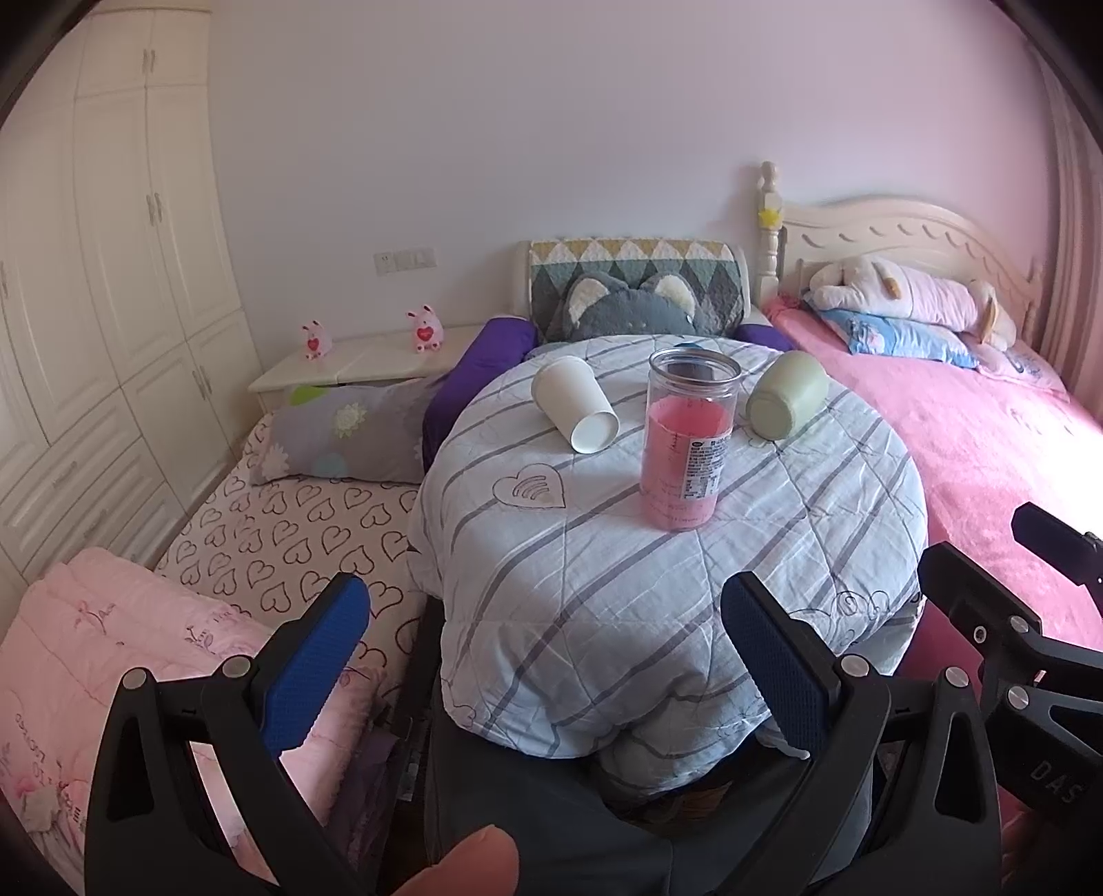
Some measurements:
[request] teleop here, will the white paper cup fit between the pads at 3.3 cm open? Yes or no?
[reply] no
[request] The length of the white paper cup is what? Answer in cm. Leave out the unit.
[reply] 11.3
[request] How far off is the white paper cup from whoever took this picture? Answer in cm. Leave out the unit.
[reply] 41.1
